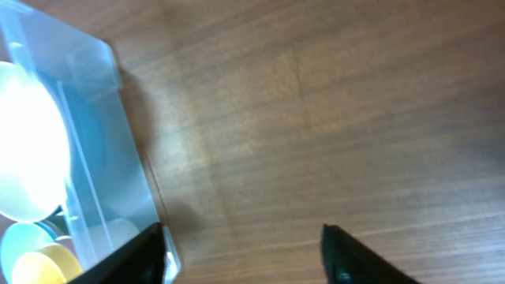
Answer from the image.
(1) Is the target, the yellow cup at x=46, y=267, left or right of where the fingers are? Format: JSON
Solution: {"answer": "left"}
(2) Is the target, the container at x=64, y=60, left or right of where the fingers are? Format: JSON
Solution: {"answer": "left"}
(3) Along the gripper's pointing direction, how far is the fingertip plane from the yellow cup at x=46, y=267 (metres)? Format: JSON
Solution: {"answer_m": 0.100}
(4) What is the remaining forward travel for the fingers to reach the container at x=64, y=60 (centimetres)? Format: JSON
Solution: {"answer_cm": 21.2}
